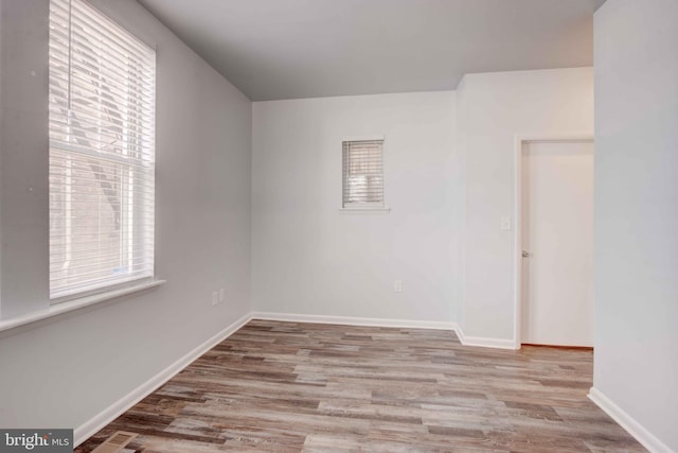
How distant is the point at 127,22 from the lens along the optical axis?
6.24 ft

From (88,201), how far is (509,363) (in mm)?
3276

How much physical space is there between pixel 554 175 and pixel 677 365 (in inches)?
74.0

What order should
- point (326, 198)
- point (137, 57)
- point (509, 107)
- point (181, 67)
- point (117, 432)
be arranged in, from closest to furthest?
point (117, 432)
point (137, 57)
point (181, 67)
point (509, 107)
point (326, 198)

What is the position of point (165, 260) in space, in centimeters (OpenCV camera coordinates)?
(-130, 25, 227)

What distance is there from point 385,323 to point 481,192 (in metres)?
1.77

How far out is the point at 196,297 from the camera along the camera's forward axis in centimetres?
266

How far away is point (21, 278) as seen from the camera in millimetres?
1360

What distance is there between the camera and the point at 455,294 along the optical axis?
11.1 feet

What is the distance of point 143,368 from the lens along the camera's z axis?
208cm

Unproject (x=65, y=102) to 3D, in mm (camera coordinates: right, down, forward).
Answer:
(-1401, -634, 1549)

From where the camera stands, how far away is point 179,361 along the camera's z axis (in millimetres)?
2428

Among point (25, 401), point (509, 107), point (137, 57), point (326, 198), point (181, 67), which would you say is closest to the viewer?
point (25, 401)

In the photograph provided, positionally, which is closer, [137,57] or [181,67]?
[137,57]

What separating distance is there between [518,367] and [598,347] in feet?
2.10

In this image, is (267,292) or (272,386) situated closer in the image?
(272,386)

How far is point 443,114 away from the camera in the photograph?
3.38 metres

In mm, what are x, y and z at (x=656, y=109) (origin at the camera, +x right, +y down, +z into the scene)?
(1707, -627, 1629)

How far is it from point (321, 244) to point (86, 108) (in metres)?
2.45

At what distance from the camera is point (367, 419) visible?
6.07 ft

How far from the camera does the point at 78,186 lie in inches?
64.6

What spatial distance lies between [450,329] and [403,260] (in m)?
0.92

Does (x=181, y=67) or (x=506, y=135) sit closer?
(x=181, y=67)
